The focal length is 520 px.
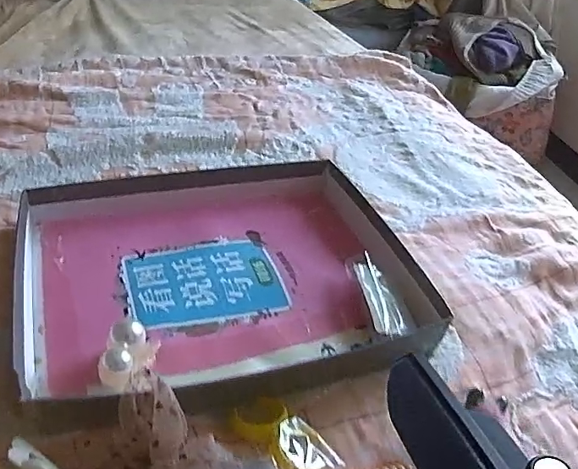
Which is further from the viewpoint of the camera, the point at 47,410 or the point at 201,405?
the point at 201,405

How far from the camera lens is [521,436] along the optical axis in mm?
349

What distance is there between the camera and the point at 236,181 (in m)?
0.50

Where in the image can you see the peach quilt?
[344, 120]

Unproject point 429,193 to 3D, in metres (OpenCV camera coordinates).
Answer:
(0.162, -0.045, 0.580)

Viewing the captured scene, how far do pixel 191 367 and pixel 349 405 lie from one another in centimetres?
11.4

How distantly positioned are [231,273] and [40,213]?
0.18 meters

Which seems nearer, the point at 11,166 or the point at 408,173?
the point at 11,166

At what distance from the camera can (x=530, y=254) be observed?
1.697ft

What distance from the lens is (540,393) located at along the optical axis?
15.22 inches

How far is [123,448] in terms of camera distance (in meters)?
0.26

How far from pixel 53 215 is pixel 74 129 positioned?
0.17 m

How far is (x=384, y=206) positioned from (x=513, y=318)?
18.1 centimetres

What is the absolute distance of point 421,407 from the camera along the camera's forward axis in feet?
0.33

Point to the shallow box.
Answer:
(386, 361)

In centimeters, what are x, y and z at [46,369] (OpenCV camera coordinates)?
(-16.1, 9.5, 31.9)

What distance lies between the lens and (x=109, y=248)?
0.42 m

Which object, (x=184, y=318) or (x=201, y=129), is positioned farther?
(x=201, y=129)

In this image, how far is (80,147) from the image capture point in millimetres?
518
